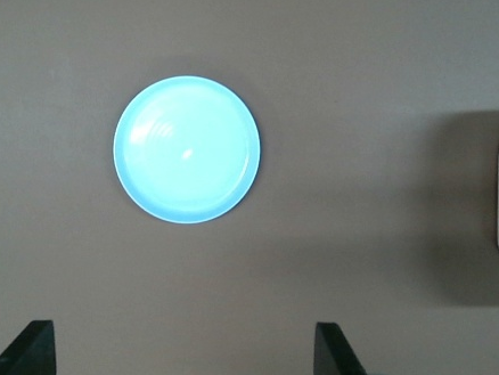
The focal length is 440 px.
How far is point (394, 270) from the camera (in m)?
0.583
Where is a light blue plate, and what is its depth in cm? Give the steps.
Pixel: (187, 149)
Edge pixels: (114, 149), (260, 149)
Size in the image = 260 - 114 = 146 px
True size ≈ 18.5 cm
Depth = focal length * true size / size in the image = 440 * 18.5 / 146 = 55.8 cm
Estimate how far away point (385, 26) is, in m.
0.564
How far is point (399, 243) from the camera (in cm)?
58.1
